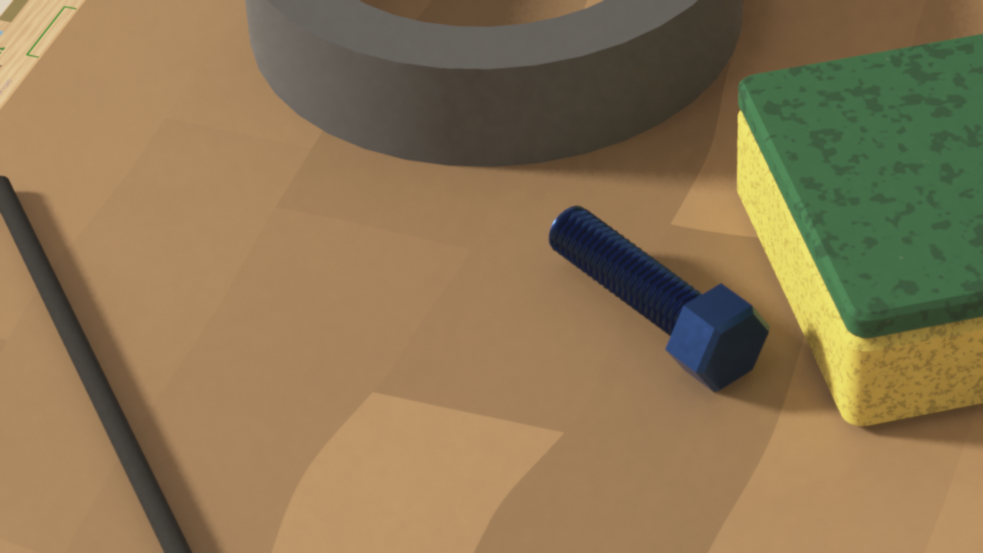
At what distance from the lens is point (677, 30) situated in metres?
0.582

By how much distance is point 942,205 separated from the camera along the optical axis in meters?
0.527

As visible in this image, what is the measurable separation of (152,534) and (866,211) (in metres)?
0.137

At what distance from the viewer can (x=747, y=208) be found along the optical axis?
0.567 m

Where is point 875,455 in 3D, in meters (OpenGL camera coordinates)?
(0.067, -0.031, -0.520)

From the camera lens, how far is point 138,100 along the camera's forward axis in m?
0.606

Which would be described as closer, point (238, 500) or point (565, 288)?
point (238, 500)

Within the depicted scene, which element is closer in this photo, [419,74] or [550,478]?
[550,478]

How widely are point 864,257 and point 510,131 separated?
0.090 metres

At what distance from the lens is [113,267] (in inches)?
22.32

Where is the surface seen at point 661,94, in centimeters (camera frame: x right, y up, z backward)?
(3.3, 3.6, -58.8)

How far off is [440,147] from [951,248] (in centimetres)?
11.3

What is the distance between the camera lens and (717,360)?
52.7 cm

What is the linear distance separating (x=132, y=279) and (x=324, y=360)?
1.75 inches

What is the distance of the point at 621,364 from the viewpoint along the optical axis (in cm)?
54.0

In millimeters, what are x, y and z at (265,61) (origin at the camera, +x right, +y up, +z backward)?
(-46, 44, -605)

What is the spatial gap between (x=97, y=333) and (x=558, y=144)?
0.322 feet

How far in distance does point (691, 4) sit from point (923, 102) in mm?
56

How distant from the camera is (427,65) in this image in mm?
571

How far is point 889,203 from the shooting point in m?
0.528
